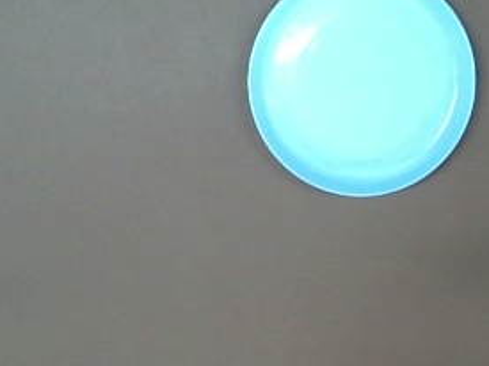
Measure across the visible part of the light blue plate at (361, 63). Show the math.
Actual size ≈ 18.5 cm
Edges: (249, 80), (475, 80)
Apparent size = 475 − 249 = 226 px
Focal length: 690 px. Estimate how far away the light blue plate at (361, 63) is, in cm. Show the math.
Depth = focal length × actual size ÷ apparent size = 690 × 18.5 ÷ 226 = 56.5 cm
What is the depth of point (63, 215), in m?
0.62
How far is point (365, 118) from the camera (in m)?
0.58
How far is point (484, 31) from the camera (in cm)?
56.4
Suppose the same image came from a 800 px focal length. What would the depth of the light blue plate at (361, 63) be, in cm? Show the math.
Depth = focal length × actual size ÷ apparent size = 800 × 18.5 ÷ 226 = 65.5 cm
